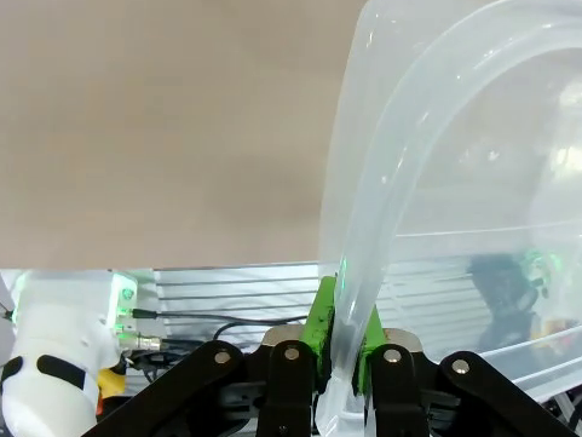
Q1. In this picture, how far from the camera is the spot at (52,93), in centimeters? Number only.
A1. 27.8

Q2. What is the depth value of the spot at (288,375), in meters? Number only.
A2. 0.101

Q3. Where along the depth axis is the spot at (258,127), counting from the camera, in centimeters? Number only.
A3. 32.1

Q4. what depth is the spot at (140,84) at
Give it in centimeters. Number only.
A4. 28.6

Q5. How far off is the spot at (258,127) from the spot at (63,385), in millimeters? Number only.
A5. 337

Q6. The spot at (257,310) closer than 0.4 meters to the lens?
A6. no

